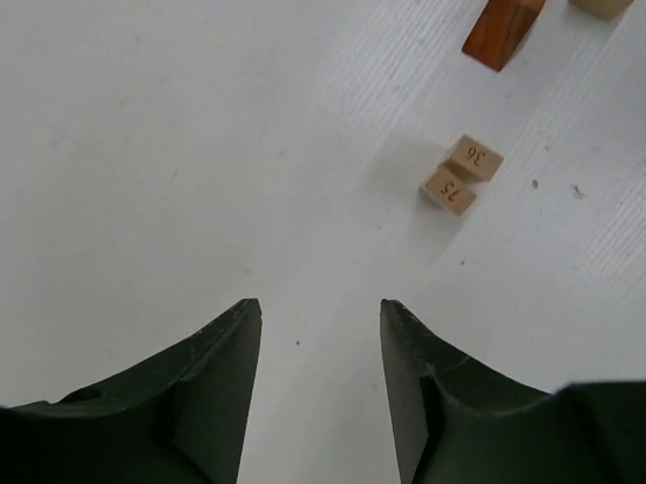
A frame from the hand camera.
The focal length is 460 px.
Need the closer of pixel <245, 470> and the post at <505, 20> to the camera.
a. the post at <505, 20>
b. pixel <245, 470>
a
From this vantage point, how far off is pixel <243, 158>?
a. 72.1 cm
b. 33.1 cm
b
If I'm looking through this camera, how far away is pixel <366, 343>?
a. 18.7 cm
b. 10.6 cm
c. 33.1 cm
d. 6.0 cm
c
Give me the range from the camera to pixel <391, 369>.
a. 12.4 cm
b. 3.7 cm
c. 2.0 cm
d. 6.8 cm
a
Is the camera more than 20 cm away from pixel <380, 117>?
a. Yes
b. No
a
